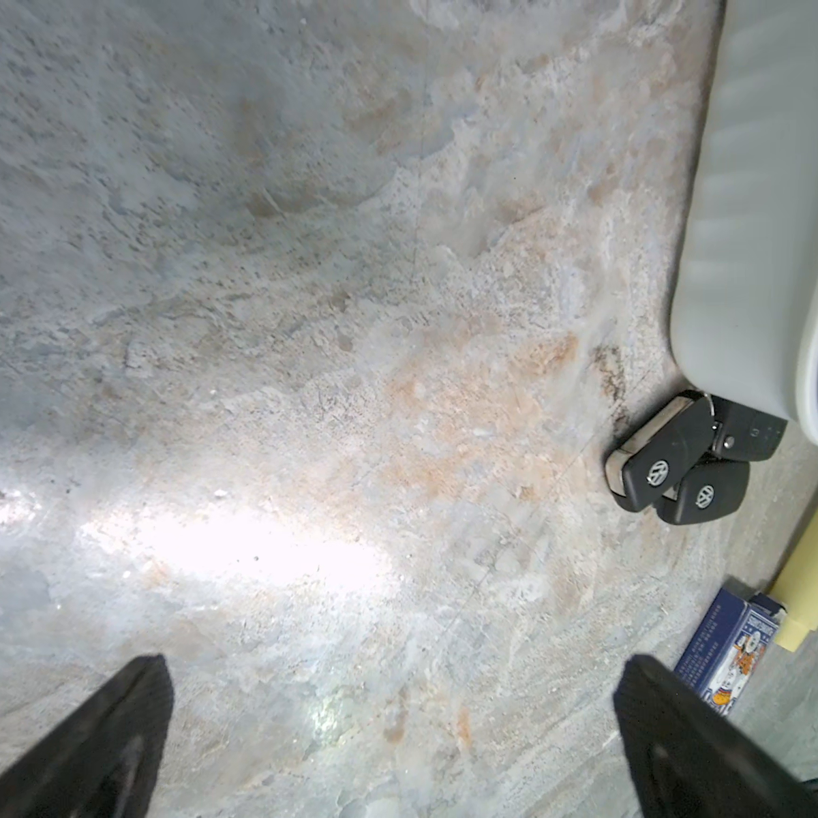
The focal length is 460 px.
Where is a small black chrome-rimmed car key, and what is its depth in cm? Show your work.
Pixel: (663, 450)
Edge pixels: (614, 494), (712, 408)
Apparent size = sqrt((712 - 614)^2 + (494 - 408)^2) = 130 px
True size: about 6.5 cm
Distance = focal length * true size / apparent size = 460 * 6.5 / 130 = 23.0 cm
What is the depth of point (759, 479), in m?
0.29
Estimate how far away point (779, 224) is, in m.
0.16
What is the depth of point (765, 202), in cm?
16.5
